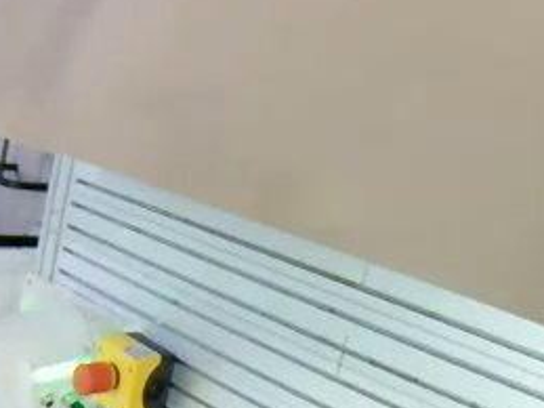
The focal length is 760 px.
Question: If I'm looking through this camera, how far away is the point at (154, 194)? I need it in inches. Answer in JSON.
Answer: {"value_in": 34.9}

Question: Compare the depth of the point at (471, 331) and the point at (53, 112); which is closer to the camera? Answer in JSON.
Answer: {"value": "point at (471, 331)"}

Question: From the camera, how far is the point at (534, 74)? I need it in inches. Answer in JSON.
Answer: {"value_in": 17.7}

Question: Which of these is closer to the viewer: the point at (101, 194) or the point at (51, 51)? Answer in JSON.
Answer: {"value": "point at (51, 51)"}

Question: what is distance of the point at (148, 179) to the camera
I need it in inches. Answer in JSON.
Answer: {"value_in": 26.7}

Question: Measure how far the point at (53, 112) and the point at (471, 331) are from each other. I need it in inches. Answer in JSON.
Answer: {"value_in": 19.0}

